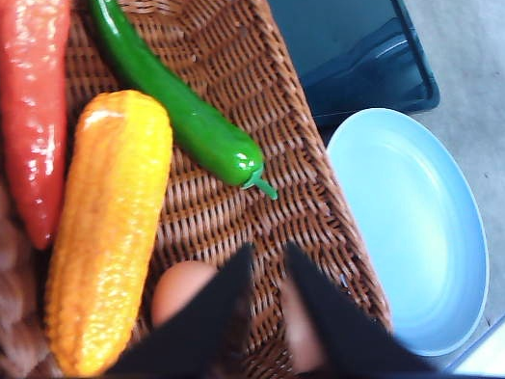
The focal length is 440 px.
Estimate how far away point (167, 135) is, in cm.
22.8
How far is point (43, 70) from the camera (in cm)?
20.7
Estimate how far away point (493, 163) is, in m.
0.526
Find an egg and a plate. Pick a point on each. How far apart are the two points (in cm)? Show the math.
Egg: at (183, 280), depth ≈ 22.6 cm
Plate: at (407, 190), depth ≈ 41.4 cm
Difference across the image ≈ 17.4 cm
Depth difference = 41.4 − 22.6 = 18.8 cm
Total distance = √(difference across the image² + depth difference²) = √(17.4² + 18.8²) = 25.6 cm
